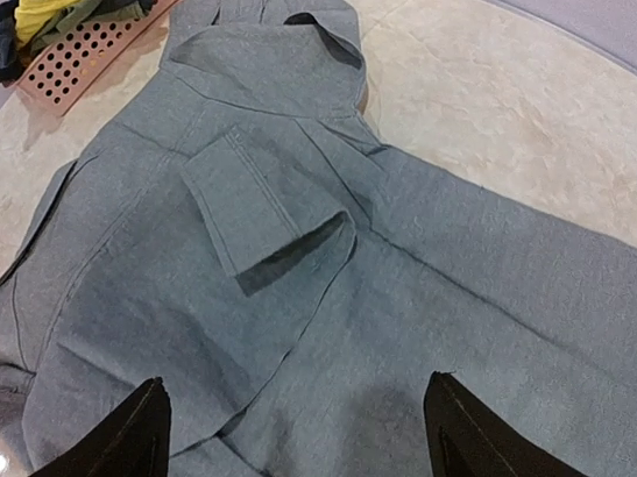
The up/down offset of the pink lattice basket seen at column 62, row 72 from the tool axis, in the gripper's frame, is 5.5 cm up.
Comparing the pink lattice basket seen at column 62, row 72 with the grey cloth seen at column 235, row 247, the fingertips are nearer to the grey cloth.
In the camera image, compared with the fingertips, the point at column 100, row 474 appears lower.
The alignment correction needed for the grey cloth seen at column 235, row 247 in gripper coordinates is 3.6 cm left and 4.6 cm down.
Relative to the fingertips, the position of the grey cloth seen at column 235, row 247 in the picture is higher.
